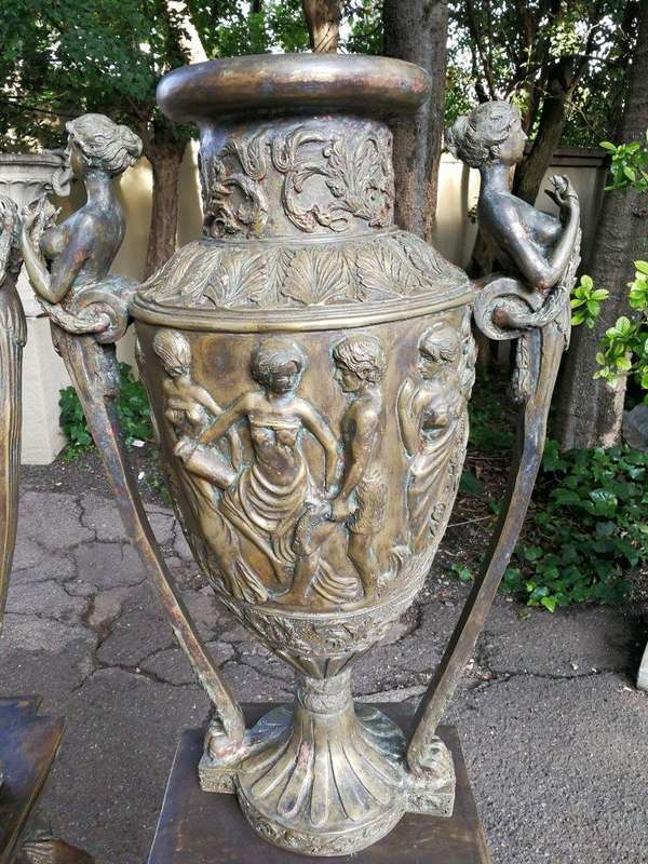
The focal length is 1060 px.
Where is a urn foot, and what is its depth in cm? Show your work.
Location: (329, 774)
Edge pixels: (200, 766), (453, 781)
Size in pixels = sqrt((453 - 200)^2 + (781 - 766)^2) = 253 px
Real size ≈ 39.5 cm
Depth = focal length * real size / size in pixels = 1060 * 39.5 / 253 = 165.5 cm
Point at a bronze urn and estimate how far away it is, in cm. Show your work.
Location: (313, 405)
Edge pixels: (292, 59), (340, 853)
Size in pixels = sqrt((340 - 292)^2 + (853 - 59)^2) = 795 px
Real size ≈ 101.1 cm
Depth = focal length * real size / size in pixels = 1060 * 101.1 / 795 = 134.8 cm
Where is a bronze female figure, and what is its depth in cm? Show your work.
Location: (83, 229)
Edge pixels: (62, 326), (105, 117)
Size in pixels = sqrt((105 - 62)^2 + (326 - 117)^2) = 213 px
Real size ≈ 27.0 cm
Depth = focal length * real size / size in pixels = 1060 * 27.0 / 213 = 134.4 cm
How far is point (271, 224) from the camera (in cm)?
132.9
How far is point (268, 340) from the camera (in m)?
1.262
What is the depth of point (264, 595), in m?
1.432
